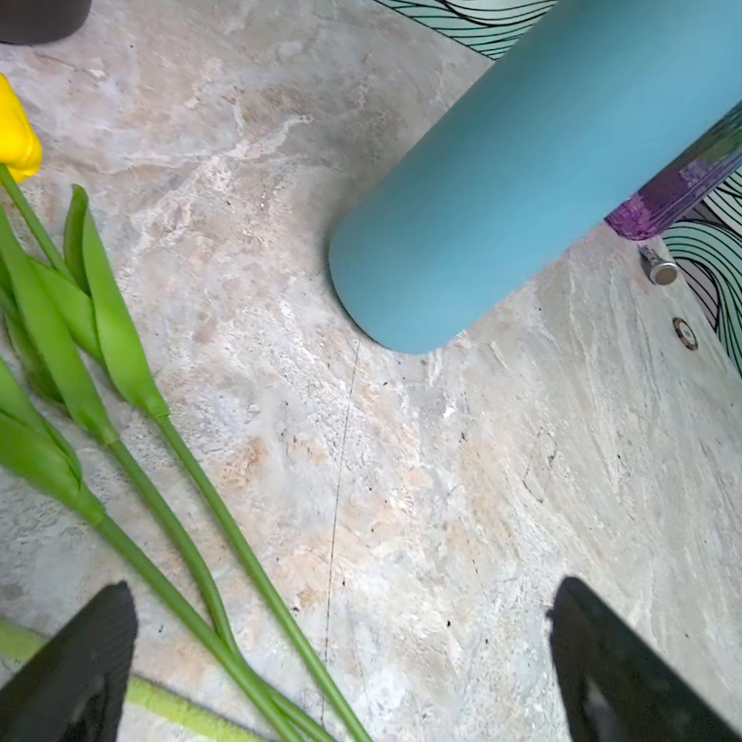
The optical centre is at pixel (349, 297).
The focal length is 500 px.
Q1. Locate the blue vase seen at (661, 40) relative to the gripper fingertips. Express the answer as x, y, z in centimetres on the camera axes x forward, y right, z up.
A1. [8.3, 11.4, 14.1]

